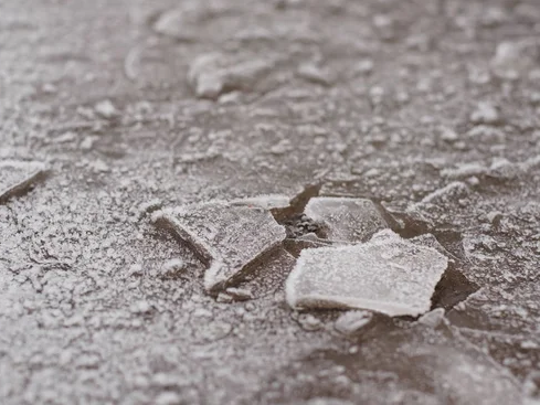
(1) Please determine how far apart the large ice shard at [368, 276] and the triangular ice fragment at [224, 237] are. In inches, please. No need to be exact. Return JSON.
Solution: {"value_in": 5}
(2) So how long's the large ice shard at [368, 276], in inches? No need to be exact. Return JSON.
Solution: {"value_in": 5}
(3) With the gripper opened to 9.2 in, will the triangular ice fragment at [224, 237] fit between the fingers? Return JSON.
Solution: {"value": true}
